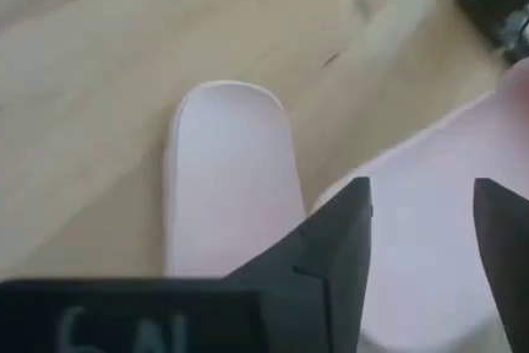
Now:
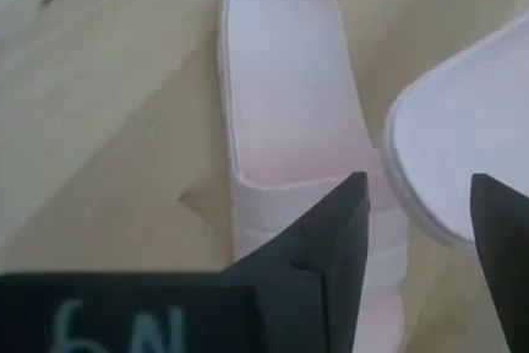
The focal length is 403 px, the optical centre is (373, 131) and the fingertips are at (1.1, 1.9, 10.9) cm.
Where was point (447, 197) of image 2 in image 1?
[388, 318]
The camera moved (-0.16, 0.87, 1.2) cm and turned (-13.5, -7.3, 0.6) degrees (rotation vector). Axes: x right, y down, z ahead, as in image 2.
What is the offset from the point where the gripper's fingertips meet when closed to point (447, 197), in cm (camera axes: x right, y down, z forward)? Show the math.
Same point in image 1: (388, 318)
Lens distortion: small
Without the rotation = (388, 318) rotated by (13.5, 7.3, -0.6) degrees = (438, 213)
Parallax in y = 213 - 197 = 16 px
Pixels from centre = 213 - 131 = 82 px
Depth = (focal length · move down - pixels from centre · move ahead) / parallax = (403 · 0.87 - 82 · 1.2) / 16 = (350.61 - 98.4) / 16 = 252.21 / 16 = 15.8 cm
Right of the camera = (x - centre x) · depth / focal length = (447 - 373) · 15.8 / 403 = 2.9 cm
Down from the camera = (y - centre y) · depth / focal length = (197 - 131) · 15.8 / 403 = 2.6 cm
From the fingertips = (right, down, depth) - fingertips = (2.9, 2.6, 15.8) - (1.1, 1.9, 10.9) = (1.8, 0.7, 4.9) cm
Is that point where the fingertips would close? no
